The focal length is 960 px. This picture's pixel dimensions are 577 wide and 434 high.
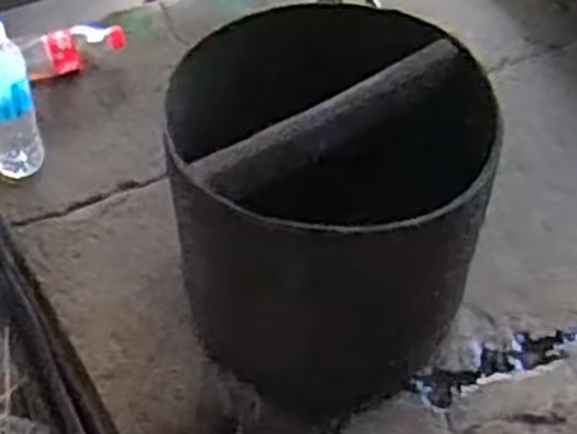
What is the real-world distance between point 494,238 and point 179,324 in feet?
1.229

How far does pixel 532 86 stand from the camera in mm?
1265

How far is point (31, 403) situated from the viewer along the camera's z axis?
0.876 m

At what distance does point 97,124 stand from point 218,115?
1.316 ft

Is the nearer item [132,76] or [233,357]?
[233,357]

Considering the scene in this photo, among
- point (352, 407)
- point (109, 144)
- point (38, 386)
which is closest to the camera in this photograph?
point (38, 386)

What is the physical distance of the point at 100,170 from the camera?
47.00 inches

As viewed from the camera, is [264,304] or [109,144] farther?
[109,144]

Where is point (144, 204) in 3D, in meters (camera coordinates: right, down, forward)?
(-0.174, -0.015, 1.157)

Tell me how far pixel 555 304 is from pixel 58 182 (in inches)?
23.53

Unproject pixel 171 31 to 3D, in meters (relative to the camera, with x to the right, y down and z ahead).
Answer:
(-0.163, -0.261, 1.327)

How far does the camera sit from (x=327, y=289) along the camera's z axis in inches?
38.41

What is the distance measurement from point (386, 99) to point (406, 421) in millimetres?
334

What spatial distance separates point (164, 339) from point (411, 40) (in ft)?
1.354

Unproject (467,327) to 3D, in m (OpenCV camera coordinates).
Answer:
(0.190, 0.118, 1.054)

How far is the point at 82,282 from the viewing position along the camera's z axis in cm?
108.6

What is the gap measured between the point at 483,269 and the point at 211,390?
1.096 ft

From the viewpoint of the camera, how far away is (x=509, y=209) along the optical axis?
115.5 centimetres

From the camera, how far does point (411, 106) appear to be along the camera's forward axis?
0.876 m

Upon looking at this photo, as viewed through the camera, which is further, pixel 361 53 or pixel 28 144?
pixel 28 144

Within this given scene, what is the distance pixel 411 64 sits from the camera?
0.882 metres

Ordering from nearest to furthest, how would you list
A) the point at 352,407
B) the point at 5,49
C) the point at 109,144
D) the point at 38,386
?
the point at 38,386
the point at 352,407
the point at 5,49
the point at 109,144

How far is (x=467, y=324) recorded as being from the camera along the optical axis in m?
1.055
